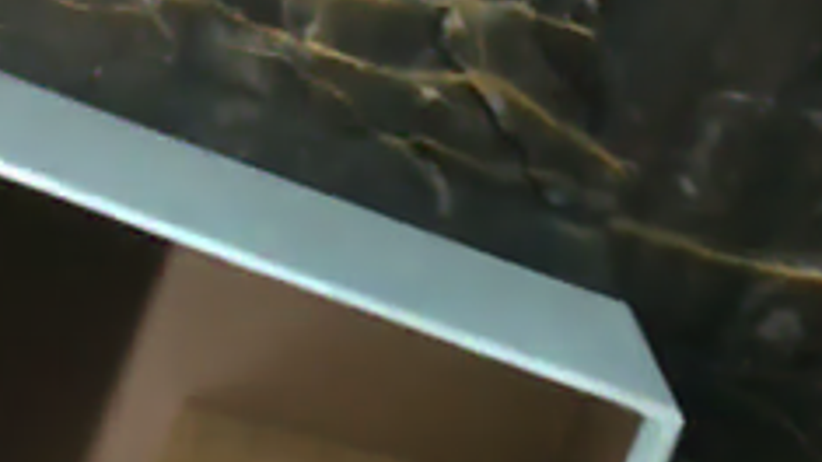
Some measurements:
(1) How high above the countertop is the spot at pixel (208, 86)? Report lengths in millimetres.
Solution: ~0 millimetres.
